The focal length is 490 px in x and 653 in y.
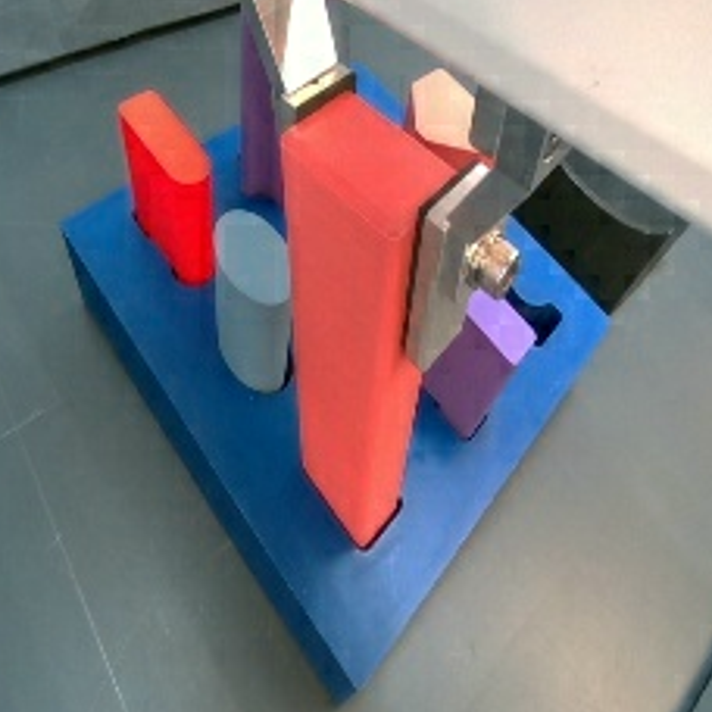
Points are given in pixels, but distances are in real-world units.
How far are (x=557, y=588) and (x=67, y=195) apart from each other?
0.362m

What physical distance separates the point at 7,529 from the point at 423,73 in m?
0.433

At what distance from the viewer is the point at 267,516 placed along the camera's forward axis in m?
0.209

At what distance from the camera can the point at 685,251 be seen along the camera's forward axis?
440 millimetres

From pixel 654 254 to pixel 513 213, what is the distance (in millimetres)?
106

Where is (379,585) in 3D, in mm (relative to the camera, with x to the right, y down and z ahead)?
(10, 73, 205)

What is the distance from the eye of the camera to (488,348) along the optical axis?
212mm

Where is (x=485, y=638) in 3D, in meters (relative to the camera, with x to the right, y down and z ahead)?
(0.068, 0.112, 0.256)

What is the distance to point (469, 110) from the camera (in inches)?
11.12

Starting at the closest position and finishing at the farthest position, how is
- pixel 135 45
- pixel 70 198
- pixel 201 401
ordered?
pixel 201 401 → pixel 70 198 → pixel 135 45

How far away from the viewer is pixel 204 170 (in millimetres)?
220

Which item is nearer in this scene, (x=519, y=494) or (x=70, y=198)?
(x=519, y=494)

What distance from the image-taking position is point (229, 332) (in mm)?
216

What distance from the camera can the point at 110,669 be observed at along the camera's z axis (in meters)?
0.213

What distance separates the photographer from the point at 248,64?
0.243 meters

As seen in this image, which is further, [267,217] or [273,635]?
[267,217]

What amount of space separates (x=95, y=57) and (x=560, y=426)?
1.356 ft

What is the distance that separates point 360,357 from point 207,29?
1.284 ft

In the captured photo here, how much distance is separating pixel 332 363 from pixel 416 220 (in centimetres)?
5.2

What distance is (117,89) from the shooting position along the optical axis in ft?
1.249

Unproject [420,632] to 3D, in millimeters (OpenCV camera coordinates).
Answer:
(33, 107, 250)

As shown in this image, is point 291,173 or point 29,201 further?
point 29,201

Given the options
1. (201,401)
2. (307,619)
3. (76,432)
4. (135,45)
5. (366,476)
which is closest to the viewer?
(366,476)
